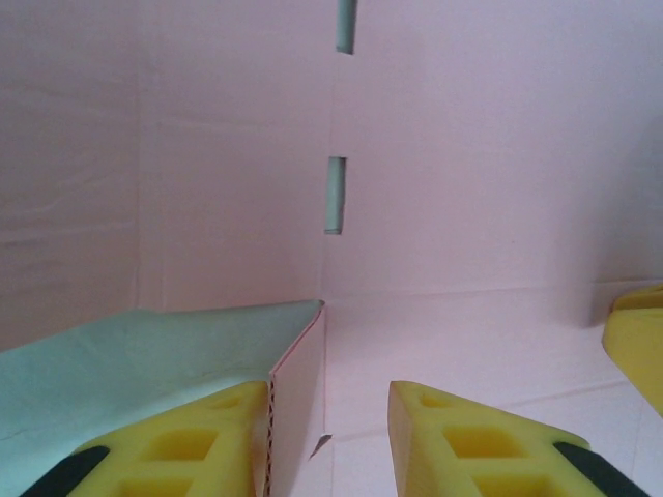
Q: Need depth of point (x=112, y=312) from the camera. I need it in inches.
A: 3.6 inches
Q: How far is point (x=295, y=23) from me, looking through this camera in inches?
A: 3.8 inches
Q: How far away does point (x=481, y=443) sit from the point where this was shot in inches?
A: 2.8 inches
